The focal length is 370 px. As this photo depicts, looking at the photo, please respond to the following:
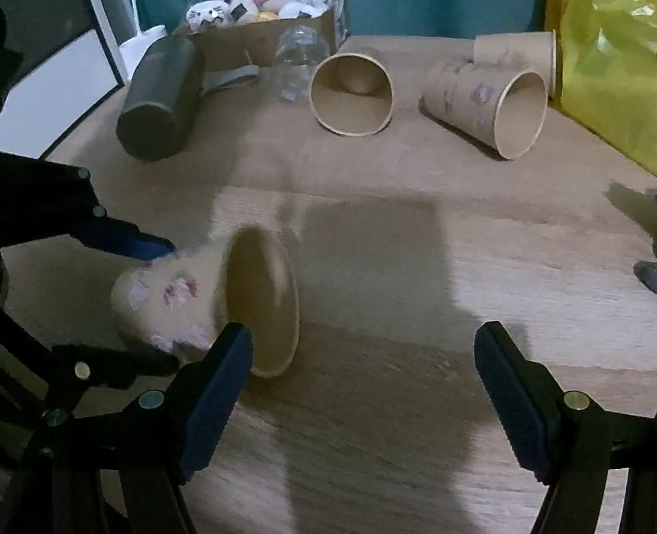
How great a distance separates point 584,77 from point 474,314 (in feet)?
0.809

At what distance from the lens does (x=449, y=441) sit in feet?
0.482

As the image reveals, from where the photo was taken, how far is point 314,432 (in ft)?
0.531

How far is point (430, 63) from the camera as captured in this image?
0.371 metres

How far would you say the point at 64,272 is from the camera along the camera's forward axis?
26.0 cm

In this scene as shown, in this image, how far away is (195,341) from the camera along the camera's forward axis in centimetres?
14.0

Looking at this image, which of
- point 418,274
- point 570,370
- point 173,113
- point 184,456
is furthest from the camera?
point 173,113

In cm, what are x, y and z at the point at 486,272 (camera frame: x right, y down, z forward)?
(9.0, 0.5, 19.5)

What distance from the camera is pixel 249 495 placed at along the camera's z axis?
0.147 metres

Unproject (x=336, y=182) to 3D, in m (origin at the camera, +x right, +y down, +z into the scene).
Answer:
(0.005, -0.062, 0.264)

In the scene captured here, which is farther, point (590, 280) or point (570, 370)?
point (590, 280)

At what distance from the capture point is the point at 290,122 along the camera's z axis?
0.327m

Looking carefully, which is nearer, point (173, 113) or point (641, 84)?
point (641, 84)

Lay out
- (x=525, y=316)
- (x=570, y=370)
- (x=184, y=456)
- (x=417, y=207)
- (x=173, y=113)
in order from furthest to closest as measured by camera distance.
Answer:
(x=173, y=113), (x=417, y=207), (x=525, y=316), (x=570, y=370), (x=184, y=456)

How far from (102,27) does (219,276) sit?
61.7 centimetres

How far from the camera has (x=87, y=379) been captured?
0.123 meters

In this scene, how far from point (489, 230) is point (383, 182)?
8.4 centimetres

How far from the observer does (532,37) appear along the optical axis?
10.15 inches

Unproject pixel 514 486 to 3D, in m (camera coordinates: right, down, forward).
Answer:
(0.079, 0.102, 0.126)

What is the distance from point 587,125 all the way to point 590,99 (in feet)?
0.084

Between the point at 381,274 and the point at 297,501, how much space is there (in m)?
0.132

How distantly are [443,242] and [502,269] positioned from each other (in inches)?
1.60

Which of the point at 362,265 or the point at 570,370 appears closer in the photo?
the point at 570,370
